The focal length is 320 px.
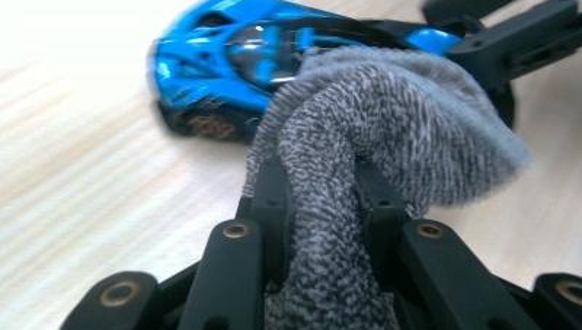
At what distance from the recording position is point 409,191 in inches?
3.61

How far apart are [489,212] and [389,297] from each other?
9.6 centimetres

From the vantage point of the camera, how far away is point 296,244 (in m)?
0.074

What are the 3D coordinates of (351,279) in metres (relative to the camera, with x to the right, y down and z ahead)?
(0.013, 0.025, 0.070)

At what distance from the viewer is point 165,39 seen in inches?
5.29

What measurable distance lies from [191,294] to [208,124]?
87 mm

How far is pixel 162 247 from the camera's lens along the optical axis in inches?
4.56

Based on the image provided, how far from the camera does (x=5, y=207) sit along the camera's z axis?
11.3 centimetres

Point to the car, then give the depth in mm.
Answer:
[216, 67], 128 mm

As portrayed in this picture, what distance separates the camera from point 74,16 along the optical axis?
0.507 feet

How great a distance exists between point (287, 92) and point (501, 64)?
0.093m

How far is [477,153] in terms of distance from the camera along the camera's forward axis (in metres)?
0.087

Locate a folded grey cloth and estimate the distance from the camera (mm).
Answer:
[384,118], 86 mm

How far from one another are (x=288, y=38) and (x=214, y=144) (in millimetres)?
56

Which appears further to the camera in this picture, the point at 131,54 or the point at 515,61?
the point at 131,54

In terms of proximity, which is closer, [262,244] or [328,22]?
[262,244]

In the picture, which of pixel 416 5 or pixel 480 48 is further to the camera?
pixel 416 5

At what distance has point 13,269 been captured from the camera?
0.106 metres

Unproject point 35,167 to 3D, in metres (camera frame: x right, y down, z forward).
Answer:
(-0.100, 0.001, 0.121)
